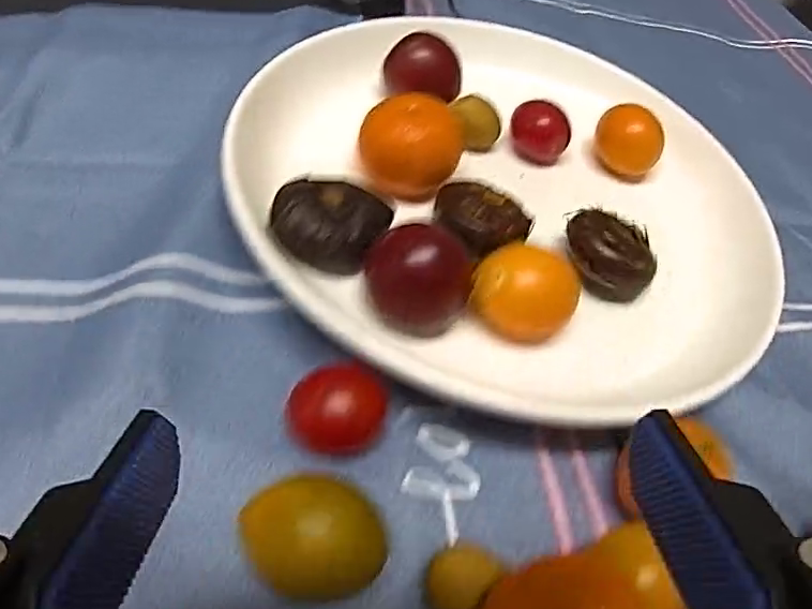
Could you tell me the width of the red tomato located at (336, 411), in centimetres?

~3.2 cm

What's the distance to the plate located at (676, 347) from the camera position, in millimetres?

~257 mm

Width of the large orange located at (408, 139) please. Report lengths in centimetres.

~4.4 cm

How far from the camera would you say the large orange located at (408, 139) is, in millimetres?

~269 mm

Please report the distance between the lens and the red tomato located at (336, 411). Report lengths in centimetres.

~19.8 cm

